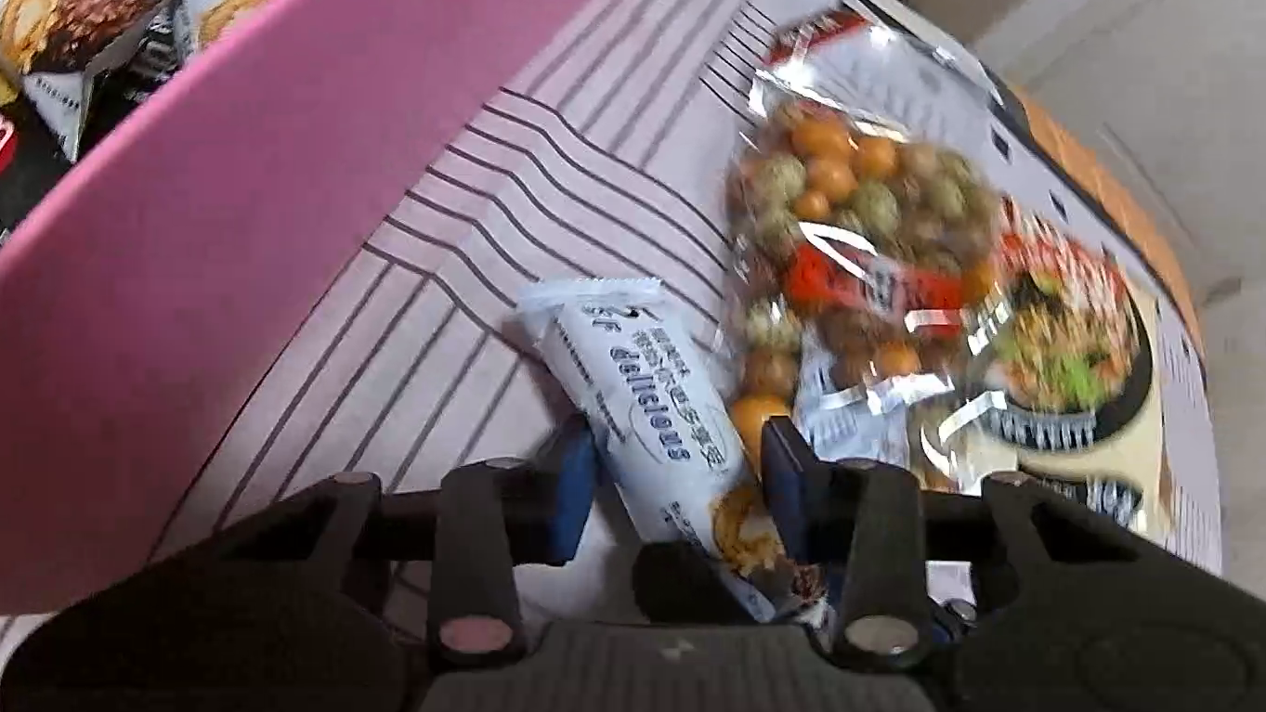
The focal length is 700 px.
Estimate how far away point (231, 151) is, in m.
0.06
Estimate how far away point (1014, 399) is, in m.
0.21
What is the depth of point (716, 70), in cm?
24.7
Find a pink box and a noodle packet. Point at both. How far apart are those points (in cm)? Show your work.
Pink box: pixel (89, 371), depth: about 5.2 cm
Noodle packet: pixel (616, 346), depth: about 15.0 cm
Difference in the image plane: about 4.9 cm
Depth difference = 15.0 - 5.2 = 9.8 cm
Total distance = sqrt(difference in the image plane^2 + depth difference^2) = sqrt(4.9^2 + 9.8^2) = 11.0 cm
